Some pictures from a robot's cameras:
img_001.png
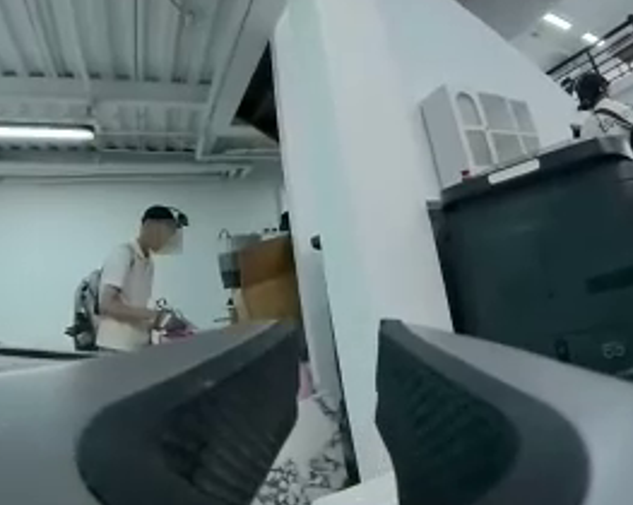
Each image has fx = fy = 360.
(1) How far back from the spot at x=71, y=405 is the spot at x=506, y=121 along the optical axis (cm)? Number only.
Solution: 220
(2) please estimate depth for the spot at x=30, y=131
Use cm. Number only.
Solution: 275
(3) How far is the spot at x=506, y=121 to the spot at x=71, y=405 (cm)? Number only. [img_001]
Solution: 275
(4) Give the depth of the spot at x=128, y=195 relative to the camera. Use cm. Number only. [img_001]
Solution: 402
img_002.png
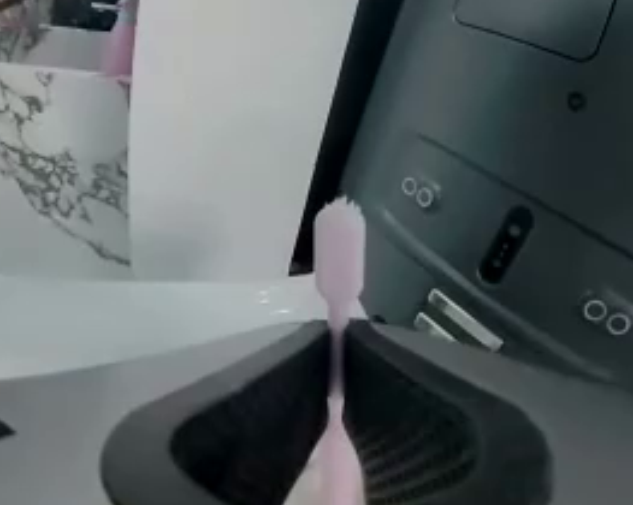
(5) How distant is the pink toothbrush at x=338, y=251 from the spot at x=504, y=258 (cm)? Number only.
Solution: 30
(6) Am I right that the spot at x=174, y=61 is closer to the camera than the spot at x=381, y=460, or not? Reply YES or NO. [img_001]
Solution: NO.
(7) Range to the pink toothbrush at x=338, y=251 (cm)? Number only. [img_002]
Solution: 11
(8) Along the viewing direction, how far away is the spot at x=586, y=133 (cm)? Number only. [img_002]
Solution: 25
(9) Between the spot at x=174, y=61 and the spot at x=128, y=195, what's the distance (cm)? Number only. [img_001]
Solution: 199
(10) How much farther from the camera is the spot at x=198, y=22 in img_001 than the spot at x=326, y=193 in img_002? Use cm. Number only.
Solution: 157
